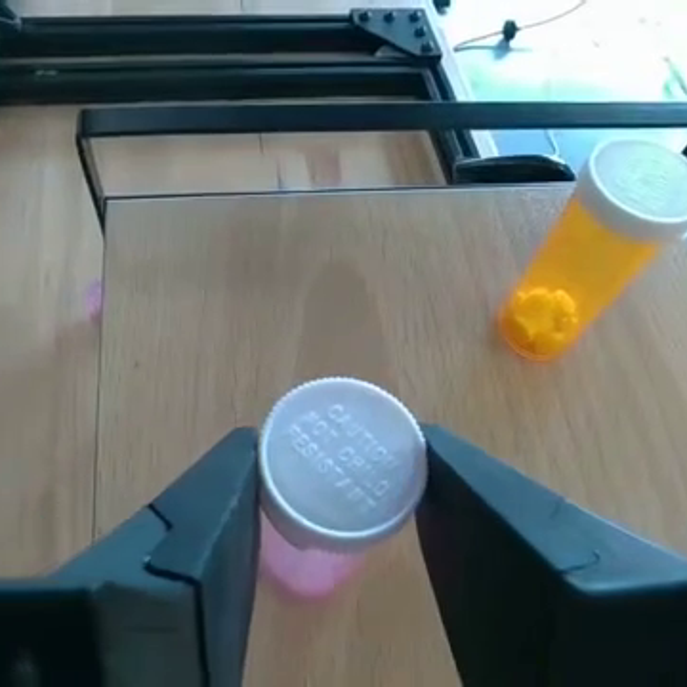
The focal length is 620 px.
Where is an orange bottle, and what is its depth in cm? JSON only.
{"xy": [636, 207], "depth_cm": 12.9}
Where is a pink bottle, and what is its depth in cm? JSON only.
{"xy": [342, 441], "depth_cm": 9.8}
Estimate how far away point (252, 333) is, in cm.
17.5
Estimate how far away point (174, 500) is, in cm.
7.5
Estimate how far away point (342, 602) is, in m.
0.14
